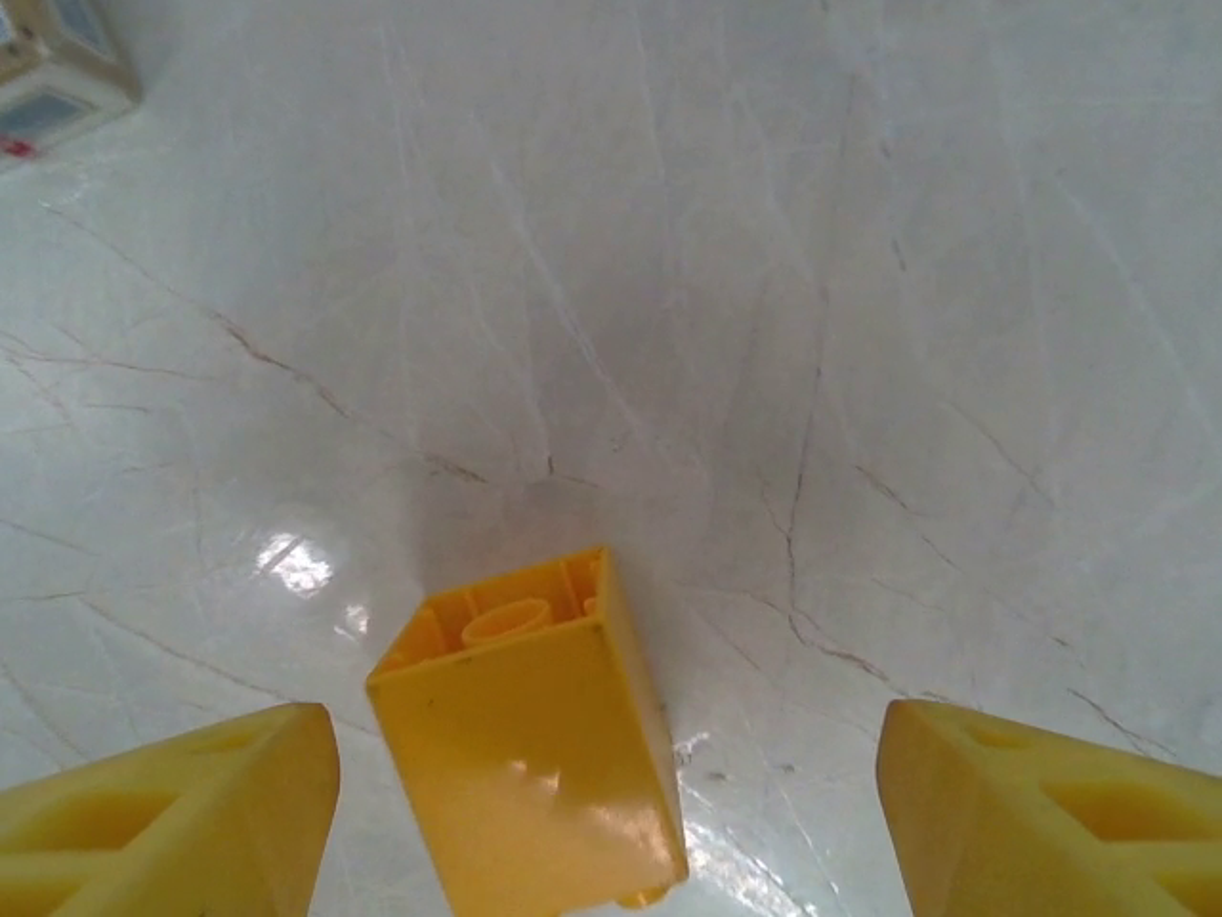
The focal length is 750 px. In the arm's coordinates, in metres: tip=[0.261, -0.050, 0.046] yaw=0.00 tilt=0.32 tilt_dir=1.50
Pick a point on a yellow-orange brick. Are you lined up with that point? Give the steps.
Yellow-orange brick: at (526, 755)
Going straight down, the gripper lands at: (606, 744)
Offset right in the picture: about -0.010 m
Offset up in the picture: about -0.002 m
Picture right, in the arm's axes = (cos(yaw), sin(yaw)) = (cos(0.00), sin(0.00)) = (1.000, 0.000)
Picture up, in the arm's axes = (-sin(yaw), cos(yaw)) = (0.000, 1.000)
Move = offset right * picture right + offset up * picture up = -0.010 * (1.000, 0.000) + (-0.002) * (0.000, 1.000) = (-0.010, -0.002) m
New position = tip + move = (0.261, -0.050) + (-0.010, -0.002) = (0.251, -0.052) m
Length of the move = sqrt((-0.010)^2 + (-0.002)^2) = 0.010 m
Lined up (within 0.02 m)? 0.010 < 0.02, so yes
